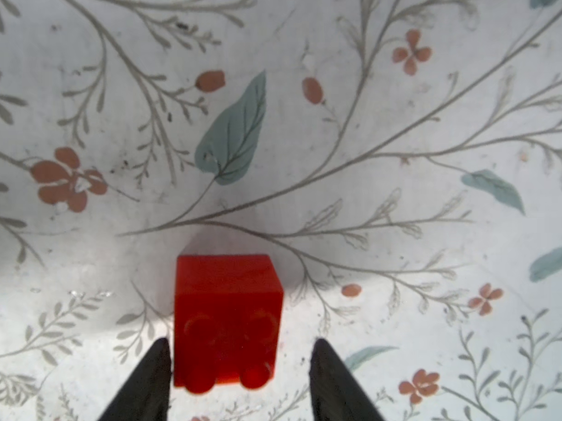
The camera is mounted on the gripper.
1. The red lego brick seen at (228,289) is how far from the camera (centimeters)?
About 8.8 cm.
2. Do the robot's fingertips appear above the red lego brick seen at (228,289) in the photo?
No.
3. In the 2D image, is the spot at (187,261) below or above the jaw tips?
In the 2D image, the spot at (187,261) is above the jaw tips.
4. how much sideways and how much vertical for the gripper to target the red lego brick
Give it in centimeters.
Needs 0.5 cm left and 2.3 cm up to point at the red lego brick.
